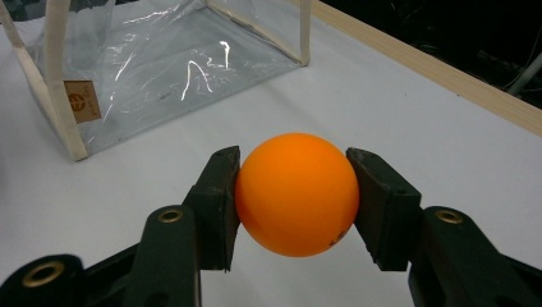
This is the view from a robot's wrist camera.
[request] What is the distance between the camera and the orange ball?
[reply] 0.072 m
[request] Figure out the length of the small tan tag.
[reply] 0.029 m
